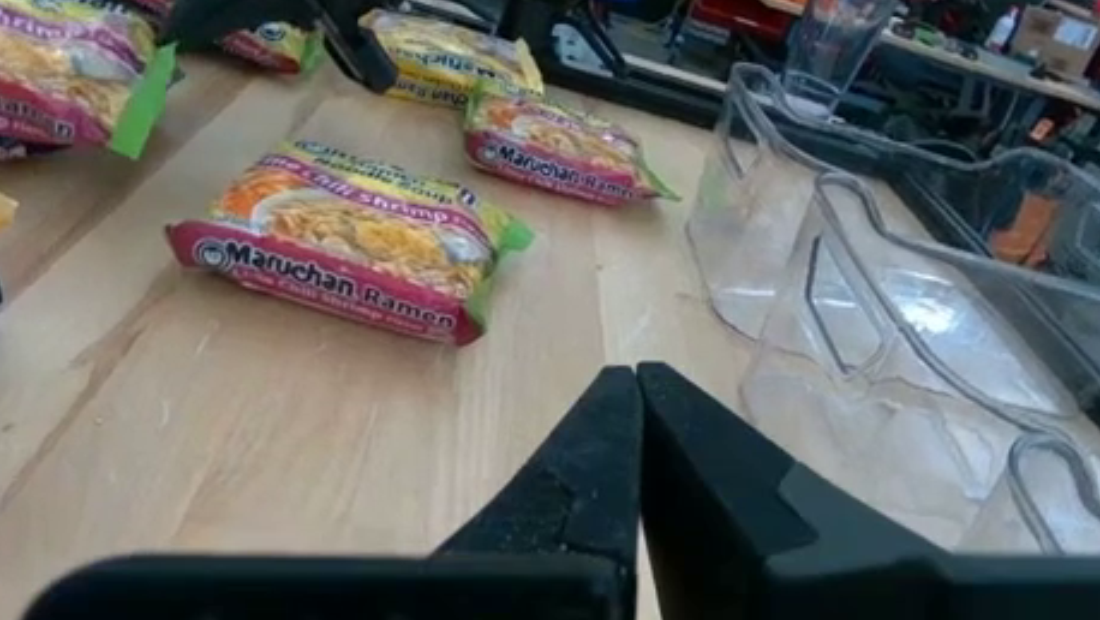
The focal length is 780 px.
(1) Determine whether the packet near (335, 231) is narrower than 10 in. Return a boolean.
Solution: true
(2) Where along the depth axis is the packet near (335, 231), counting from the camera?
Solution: 0.32 m
